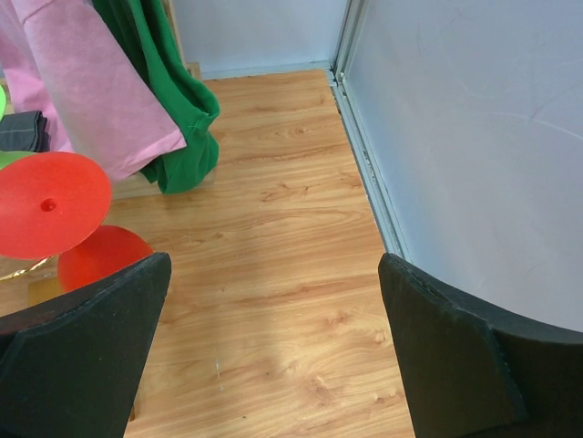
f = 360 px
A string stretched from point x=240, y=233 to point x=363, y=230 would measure 21 cm.
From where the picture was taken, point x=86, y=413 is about 9 cm away.
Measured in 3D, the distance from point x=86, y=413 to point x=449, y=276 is 53 cm.
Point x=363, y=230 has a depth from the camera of 60 cm.
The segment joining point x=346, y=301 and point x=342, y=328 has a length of 4 cm.
